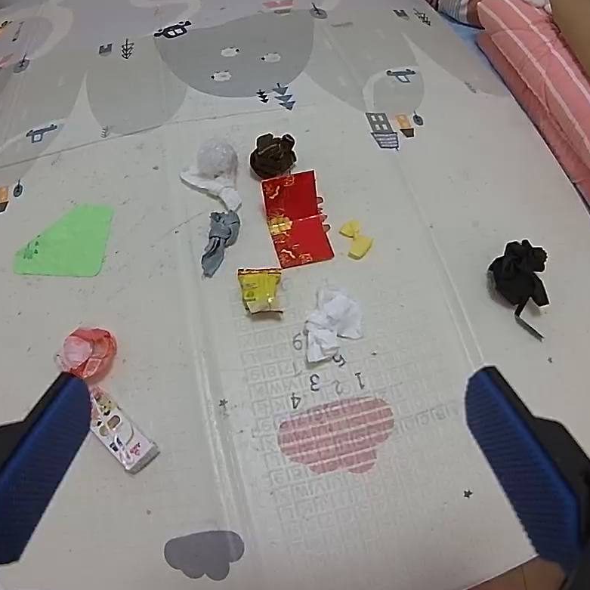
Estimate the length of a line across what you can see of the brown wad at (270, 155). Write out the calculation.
Real size ≈ 7.9 cm
Edge pixels: (249, 158), (295, 153)
Apparent size = √((295 - 249)² + (158 - 153)²) = 46 px
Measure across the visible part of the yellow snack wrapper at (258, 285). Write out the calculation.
Real size ≈ 7.3 cm
Edge pixels: (258, 268), (260, 315)
Apparent size = √((260 - 258)² + (315 - 268)²) = 47 px
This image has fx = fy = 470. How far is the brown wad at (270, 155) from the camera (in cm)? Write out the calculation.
Distance from the camera = focal length × real size / apparent size = 470 × 7.9 / 46 = 80.7 cm
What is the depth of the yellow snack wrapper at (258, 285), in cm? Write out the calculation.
Distance from the camera = focal length × real size / apparent size = 470 × 7.3 / 47 = 73.0 cm
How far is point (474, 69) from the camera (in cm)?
102.7
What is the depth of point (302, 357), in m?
0.658
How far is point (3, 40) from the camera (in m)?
1.131
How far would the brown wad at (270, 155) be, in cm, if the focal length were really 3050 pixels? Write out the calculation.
Distance from the camera = focal length × real size / apparent size = 3050 × 7.9 / 46 = 523.8 cm
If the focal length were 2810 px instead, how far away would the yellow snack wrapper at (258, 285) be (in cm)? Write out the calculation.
Distance from the camera = focal length × real size / apparent size = 2810 × 7.3 / 47 = 436.4 cm
